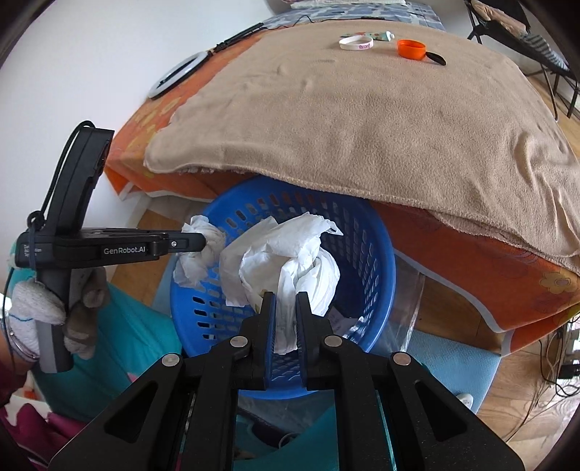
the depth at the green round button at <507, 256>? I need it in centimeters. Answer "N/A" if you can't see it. N/A
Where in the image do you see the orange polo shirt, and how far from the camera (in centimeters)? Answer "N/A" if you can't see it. N/A
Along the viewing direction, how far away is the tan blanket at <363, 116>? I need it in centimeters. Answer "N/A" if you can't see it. 18.0 cm
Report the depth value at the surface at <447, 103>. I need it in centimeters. 15.3 cm
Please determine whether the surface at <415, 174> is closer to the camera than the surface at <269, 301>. no
